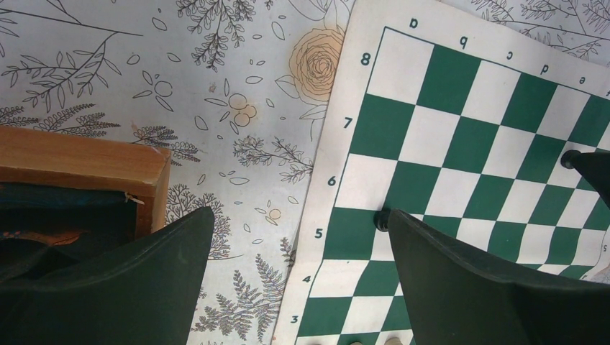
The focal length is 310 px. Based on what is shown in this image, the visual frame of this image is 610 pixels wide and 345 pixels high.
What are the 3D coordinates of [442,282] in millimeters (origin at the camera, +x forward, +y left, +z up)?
(92, -41, -32)

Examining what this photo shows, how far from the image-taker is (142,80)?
0.149m

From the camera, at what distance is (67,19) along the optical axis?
13.4 cm

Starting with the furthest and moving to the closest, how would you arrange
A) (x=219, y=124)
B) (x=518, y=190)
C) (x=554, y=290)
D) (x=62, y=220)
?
1. (x=518, y=190)
2. (x=219, y=124)
3. (x=62, y=220)
4. (x=554, y=290)

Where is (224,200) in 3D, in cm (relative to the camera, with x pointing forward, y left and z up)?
(18.2, 4.8, -1.5)

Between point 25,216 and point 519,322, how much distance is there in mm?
136

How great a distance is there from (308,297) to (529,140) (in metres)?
0.203

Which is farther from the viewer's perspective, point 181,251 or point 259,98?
point 259,98

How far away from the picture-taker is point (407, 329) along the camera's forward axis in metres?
0.267

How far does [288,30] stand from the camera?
6.29 inches

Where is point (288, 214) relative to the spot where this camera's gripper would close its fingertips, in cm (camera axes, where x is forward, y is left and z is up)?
(4.8, 0.9, -0.6)

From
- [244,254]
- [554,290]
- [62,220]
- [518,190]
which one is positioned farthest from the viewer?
[518,190]

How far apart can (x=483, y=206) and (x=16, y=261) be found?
0.912ft

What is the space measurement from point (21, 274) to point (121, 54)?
0.100 metres

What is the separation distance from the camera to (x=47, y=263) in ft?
0.390

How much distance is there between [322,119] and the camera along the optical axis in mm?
182

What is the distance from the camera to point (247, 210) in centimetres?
18.8

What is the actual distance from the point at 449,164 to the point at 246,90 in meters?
0.148

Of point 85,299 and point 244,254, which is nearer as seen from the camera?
point 85,299

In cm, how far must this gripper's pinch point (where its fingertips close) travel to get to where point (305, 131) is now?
5.5

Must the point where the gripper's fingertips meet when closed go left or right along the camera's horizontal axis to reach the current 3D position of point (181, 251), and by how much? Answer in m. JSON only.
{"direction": "left", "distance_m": 0.043}

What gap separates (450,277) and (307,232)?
123 millimetres

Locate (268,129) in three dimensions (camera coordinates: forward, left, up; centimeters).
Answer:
(17.5, 2.1, 2.6)

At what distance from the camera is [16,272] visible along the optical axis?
0.376 ft

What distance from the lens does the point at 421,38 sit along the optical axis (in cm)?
18.0

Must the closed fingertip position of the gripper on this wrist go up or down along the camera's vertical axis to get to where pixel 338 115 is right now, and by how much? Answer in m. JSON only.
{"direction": "up", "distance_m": 0.054}

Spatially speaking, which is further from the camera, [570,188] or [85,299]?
[570,188]
